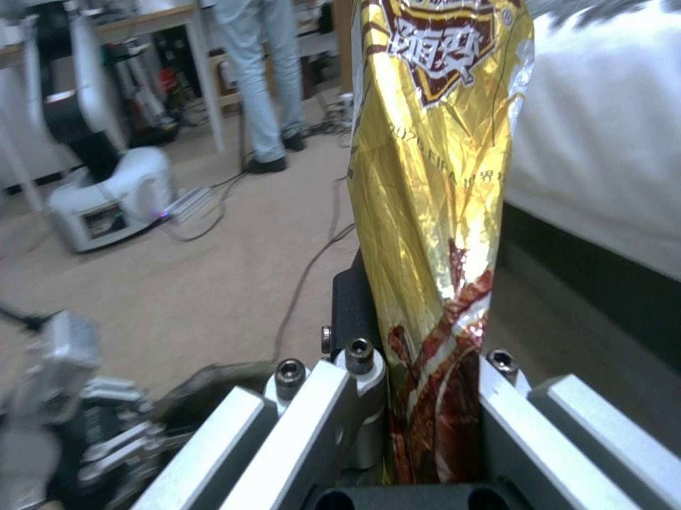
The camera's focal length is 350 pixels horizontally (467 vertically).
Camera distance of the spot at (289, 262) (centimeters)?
~117.0 centimeters
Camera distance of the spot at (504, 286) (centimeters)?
~88.9 centimeters
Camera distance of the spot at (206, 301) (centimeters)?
~112.4 centimeters
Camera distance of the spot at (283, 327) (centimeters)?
~95.3 centimeters
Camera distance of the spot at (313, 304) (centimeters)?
~99.5 centimeters
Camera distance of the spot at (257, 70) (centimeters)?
~163.3 centimeters
